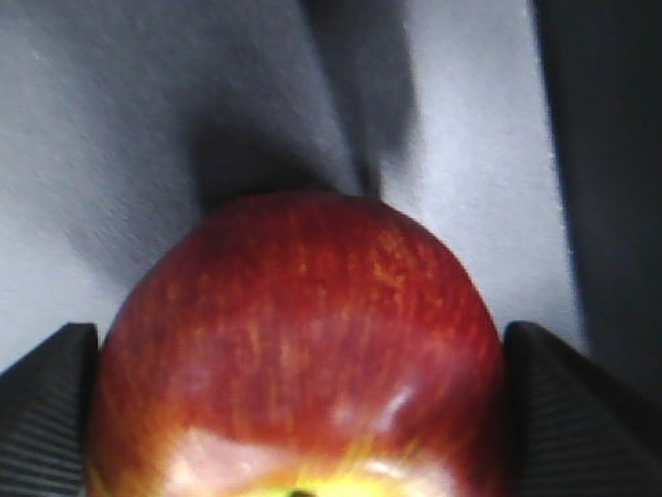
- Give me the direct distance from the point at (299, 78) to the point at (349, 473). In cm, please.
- 7.5 centimetres
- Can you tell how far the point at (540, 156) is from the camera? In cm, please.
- Looks like 15.1 centimetres.
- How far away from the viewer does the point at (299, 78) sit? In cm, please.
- It's about 13.1 centimetres away.
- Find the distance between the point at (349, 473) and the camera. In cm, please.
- Around 9.8 centimetres.
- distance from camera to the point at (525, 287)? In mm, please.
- 173 millimetres from the camera.
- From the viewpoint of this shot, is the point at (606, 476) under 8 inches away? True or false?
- true
